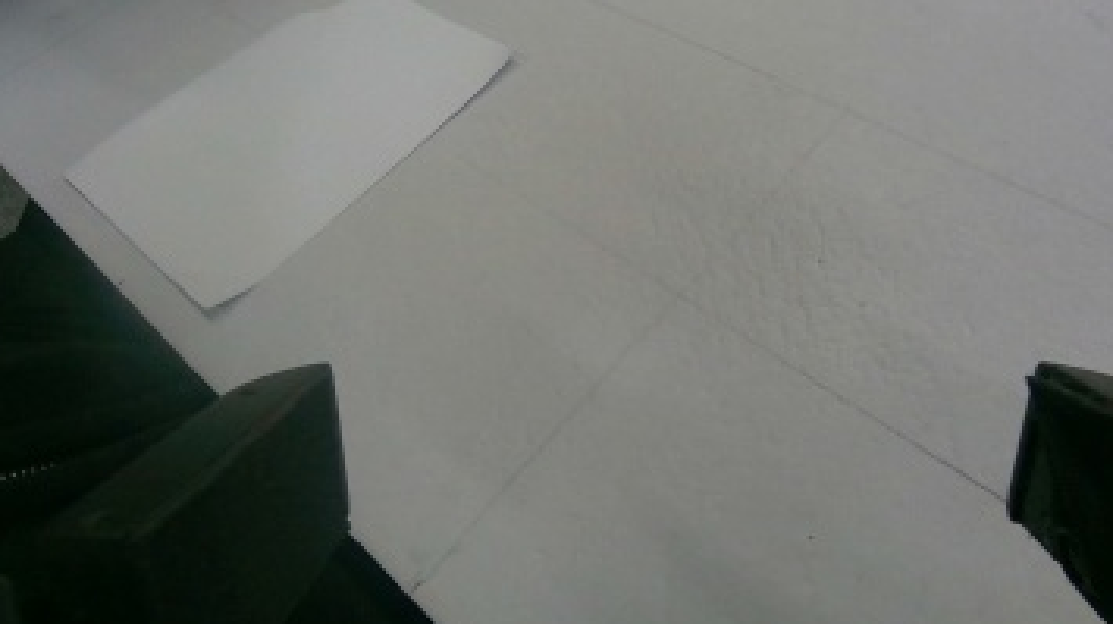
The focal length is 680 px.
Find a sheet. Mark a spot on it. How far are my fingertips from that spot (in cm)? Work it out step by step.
Where the fingertips would meet: at (667, 384), depth ≈ 11.2 cm
Sheet: at (286, 136), depth ≈ 25.2 cm
Ahead = object depth - fingertip depth = 25.2 - 11.2 = 14.0 cm
Right of the fingertips ≈ -13.0 cm
Down from the fingertips ≈ -8.4 cm
Distance = sqrt(ahead^2 + right^2 + down^2) = sqrt(14.0^2 + (-13.0)^2 + (-8.4)^2) = 20.9 cm
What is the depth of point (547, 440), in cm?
18.2
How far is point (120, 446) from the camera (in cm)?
19.7
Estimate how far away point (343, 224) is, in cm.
22.8
